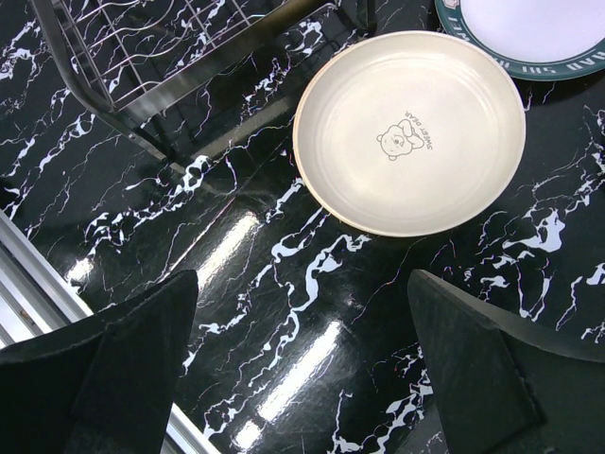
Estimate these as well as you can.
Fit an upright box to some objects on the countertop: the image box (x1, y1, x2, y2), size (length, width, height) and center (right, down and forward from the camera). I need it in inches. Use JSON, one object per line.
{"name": "cream round plate", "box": [293, 31, 526, 236], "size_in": [7.6, 7.5, 1.4], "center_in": [3.7, -3.4, 13.7]}

